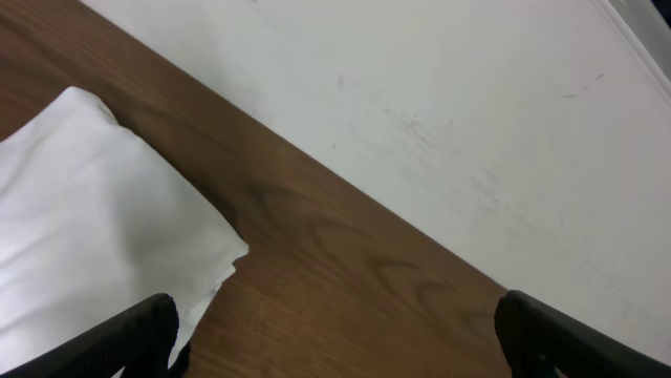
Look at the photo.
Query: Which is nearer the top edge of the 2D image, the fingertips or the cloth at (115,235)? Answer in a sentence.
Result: The cloth at (115,235) is closer to the top edge than the fingertips.
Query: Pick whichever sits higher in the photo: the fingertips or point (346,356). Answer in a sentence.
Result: In the photo, the fingertips appear higher than point (346,356).
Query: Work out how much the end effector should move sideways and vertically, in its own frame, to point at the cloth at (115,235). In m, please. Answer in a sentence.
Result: The alignment correction needed for the cloth at (115,235) in the end effector's frame is 0.160 meters left and 0.065 meters down.
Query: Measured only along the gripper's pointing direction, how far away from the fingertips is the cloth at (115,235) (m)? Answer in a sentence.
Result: The forward distance from the fingertips along the approach axis to the cloth at (115,235) is 0.133 meters.
